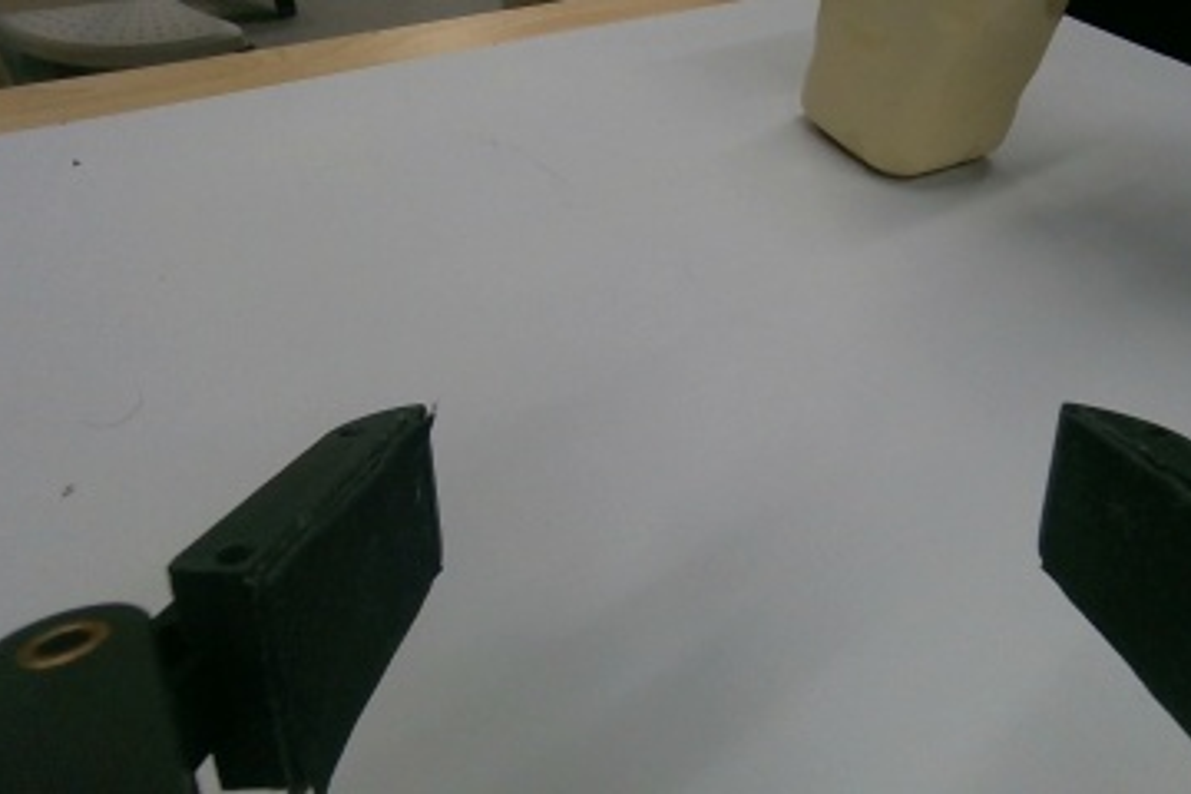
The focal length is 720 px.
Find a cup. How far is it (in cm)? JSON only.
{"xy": [914, 84], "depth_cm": 29.3}
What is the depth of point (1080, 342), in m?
0.26
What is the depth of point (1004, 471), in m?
0.22
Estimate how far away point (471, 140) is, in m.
0.33
